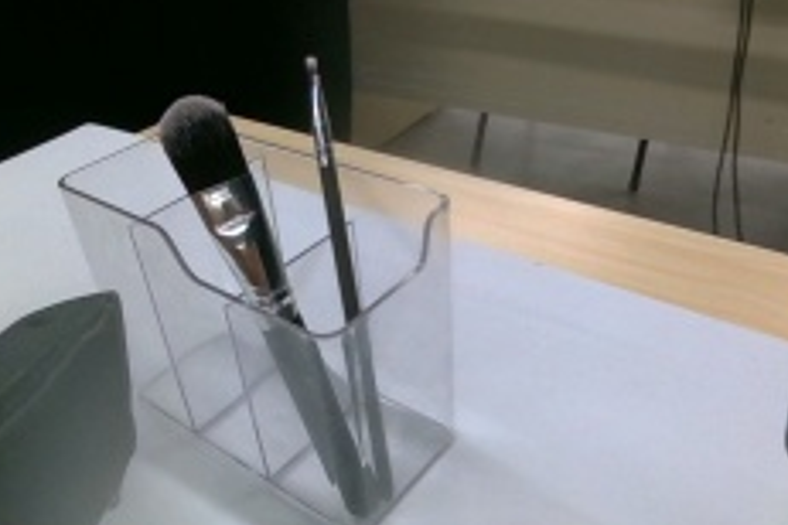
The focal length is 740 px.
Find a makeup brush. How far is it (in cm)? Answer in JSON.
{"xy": [196, 131], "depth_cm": 20.3}
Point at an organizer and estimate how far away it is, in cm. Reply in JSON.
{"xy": [318, 400], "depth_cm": 21.4}
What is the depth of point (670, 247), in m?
0.41
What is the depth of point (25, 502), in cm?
6.8
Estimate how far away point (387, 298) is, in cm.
20.8
